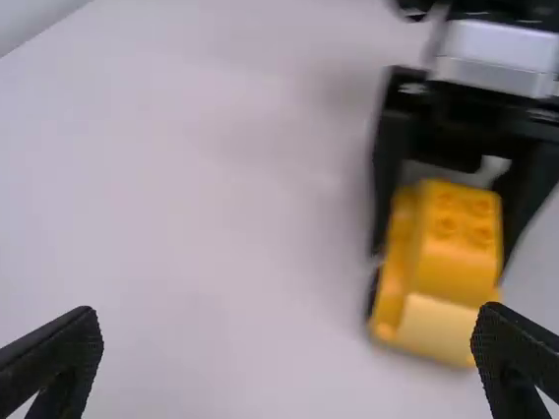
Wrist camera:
Prompt: gripper aperture needed for the taxi? Use cm. Leave out the unit.
Response: 5.3

Prompt: I'd like the real length of the taxi, please. Use cm. Leave out the unit.
Response: 9.0

